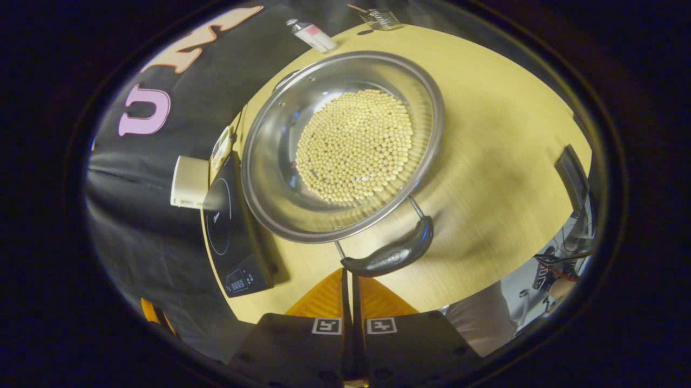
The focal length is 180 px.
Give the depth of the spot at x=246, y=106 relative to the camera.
19.3 inches.
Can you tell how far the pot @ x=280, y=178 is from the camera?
9.3 inches.
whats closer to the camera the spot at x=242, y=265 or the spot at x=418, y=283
The spot at x=418, y=283.
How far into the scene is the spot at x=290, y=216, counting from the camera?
7.4 inches.
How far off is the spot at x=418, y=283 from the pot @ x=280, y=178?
9.2 inches.
